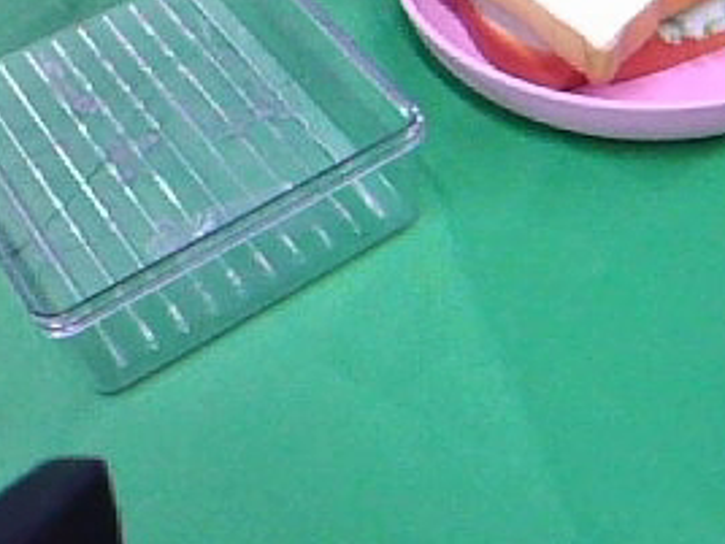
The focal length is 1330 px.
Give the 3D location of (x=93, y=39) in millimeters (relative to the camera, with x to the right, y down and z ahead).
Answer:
(-106, -93, 548)

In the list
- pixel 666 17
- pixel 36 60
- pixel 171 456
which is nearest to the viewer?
pixel 171 456

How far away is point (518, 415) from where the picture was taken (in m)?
0.415

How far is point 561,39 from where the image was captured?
1.508 feet

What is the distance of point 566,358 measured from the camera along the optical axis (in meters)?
0.424

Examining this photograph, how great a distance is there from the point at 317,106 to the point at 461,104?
5.4cm

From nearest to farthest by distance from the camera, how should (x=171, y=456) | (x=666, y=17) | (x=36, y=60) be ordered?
(x=171, y=456) → (x=666, y=17) → (x=36, y=60)

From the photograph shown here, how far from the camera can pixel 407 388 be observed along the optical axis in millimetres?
427

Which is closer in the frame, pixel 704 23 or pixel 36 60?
pixel 704 23

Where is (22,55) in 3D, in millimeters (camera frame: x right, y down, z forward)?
(-132, -86, 548)

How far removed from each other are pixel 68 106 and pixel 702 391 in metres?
0.265

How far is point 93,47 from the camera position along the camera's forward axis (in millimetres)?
546

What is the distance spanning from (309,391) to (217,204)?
88 mm

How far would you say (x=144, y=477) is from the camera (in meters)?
0.422

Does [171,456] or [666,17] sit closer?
[171,456]

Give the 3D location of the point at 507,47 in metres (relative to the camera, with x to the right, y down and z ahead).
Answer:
(0.053, -0.083, 0.489)

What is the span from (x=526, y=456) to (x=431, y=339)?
5.3 centimetres

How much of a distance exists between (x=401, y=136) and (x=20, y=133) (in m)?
0.167

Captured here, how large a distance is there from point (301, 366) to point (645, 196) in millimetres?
132

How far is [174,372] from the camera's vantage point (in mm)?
445

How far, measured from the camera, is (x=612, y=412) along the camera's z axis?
16.16 inches

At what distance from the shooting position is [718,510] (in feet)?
1.264
